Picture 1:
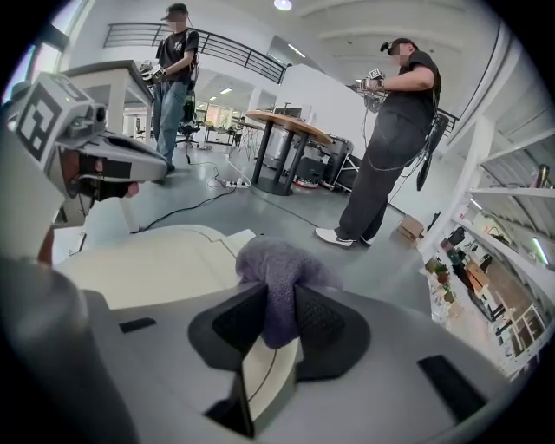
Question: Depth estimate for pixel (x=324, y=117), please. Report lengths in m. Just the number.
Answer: 2.91

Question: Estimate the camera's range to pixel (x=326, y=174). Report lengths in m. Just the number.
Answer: 2.44

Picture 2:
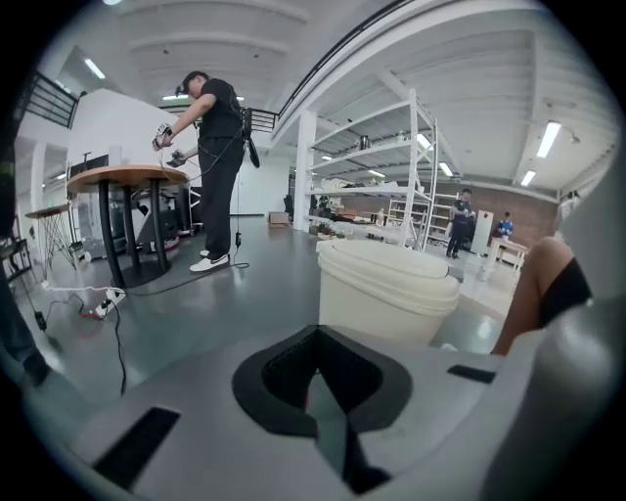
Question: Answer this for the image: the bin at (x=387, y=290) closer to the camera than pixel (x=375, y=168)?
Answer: Yes

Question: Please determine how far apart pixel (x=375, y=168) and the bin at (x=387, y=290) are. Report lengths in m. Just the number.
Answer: 2.35

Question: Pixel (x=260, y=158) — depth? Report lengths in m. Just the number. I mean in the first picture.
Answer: 1.39

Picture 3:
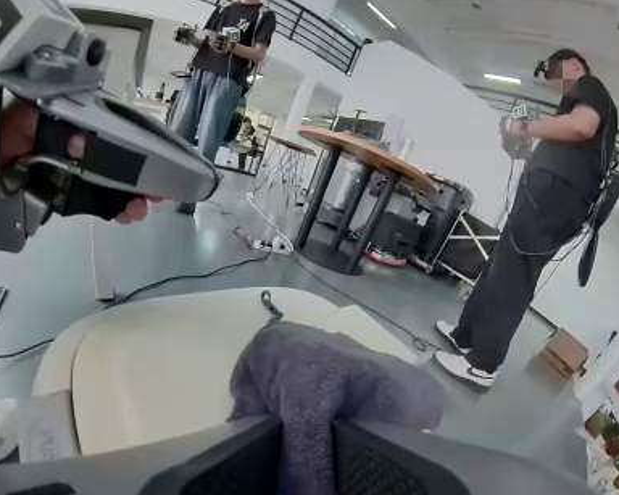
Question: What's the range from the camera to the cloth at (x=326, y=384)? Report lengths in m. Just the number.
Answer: 0.10

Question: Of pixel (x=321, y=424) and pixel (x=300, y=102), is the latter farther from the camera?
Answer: Yes

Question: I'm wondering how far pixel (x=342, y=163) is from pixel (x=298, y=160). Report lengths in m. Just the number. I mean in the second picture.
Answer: 1.05

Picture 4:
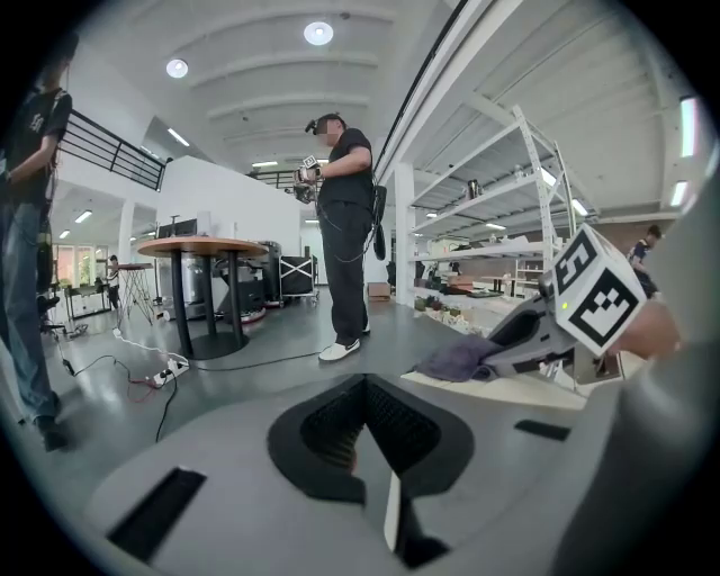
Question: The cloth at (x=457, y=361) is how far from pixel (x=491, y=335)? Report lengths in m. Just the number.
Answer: 0.07

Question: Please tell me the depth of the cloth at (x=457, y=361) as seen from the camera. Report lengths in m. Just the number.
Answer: 0.19

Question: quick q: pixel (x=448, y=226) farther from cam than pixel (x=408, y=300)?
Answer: No

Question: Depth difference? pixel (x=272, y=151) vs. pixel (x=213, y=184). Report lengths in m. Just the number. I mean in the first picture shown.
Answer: 1.19

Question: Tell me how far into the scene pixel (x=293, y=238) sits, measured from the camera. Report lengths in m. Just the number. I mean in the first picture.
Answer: 0.90

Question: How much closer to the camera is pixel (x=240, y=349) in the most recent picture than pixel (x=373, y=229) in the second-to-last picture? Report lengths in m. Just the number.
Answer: 0.52

